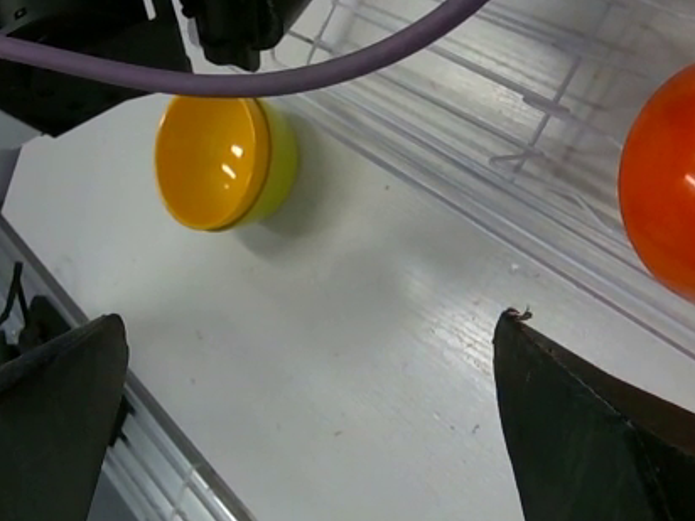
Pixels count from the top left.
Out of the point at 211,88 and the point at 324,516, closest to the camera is the point at 211,88.
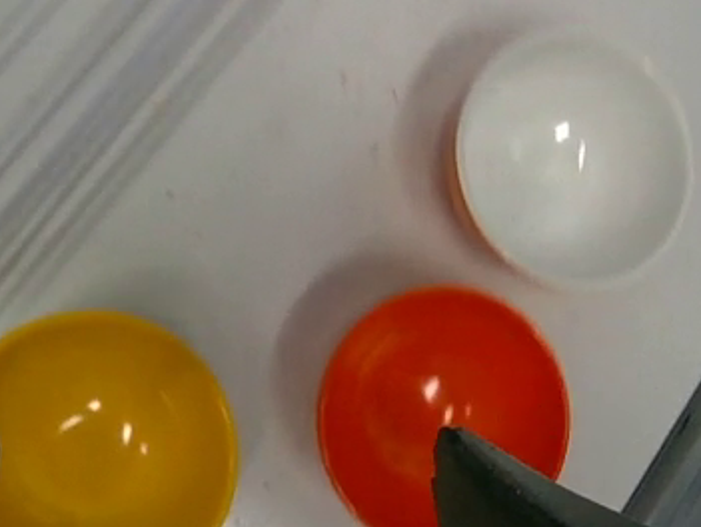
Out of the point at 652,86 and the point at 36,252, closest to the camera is the point at 36,252.
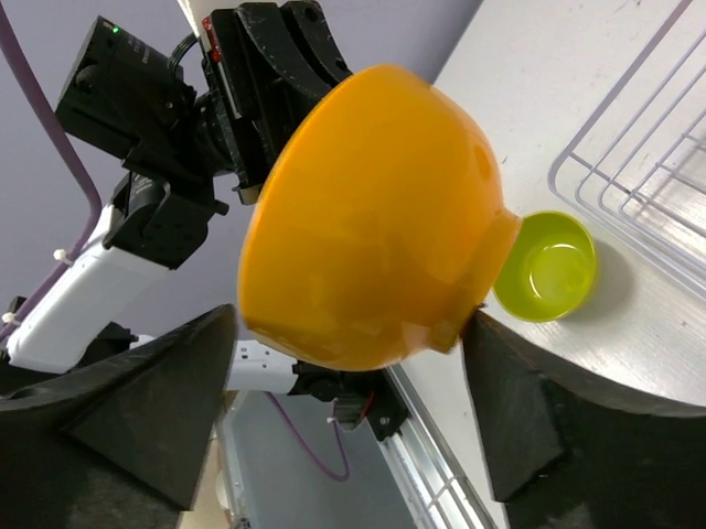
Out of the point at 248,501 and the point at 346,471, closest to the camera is the point at 346,471.
